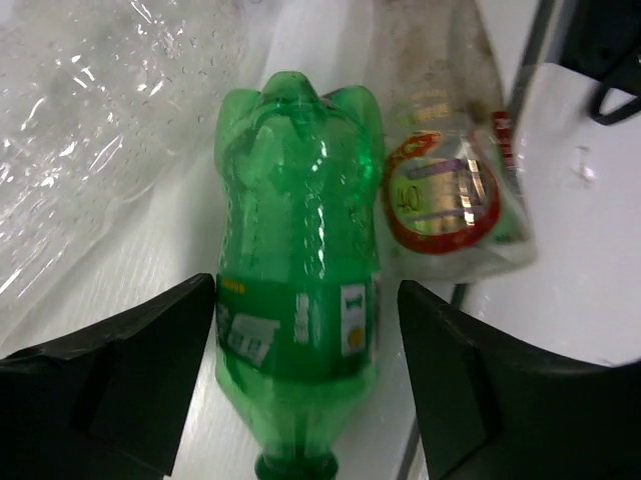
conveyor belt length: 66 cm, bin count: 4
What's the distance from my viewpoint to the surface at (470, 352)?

It's about 0.079 m away.

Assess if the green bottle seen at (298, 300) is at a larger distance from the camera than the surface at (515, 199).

no

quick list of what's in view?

A green plastic bottle, a clear crinkly plastic piece, a clear package with a red and green label, and two black gripper fingers on a pale surface.

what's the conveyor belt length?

The conveyor belt is 66 cm long.

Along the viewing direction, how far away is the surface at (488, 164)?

Close to 0.141 m.

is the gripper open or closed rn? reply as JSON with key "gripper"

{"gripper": "open"}

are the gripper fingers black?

Yes, both gripper fingers are black.

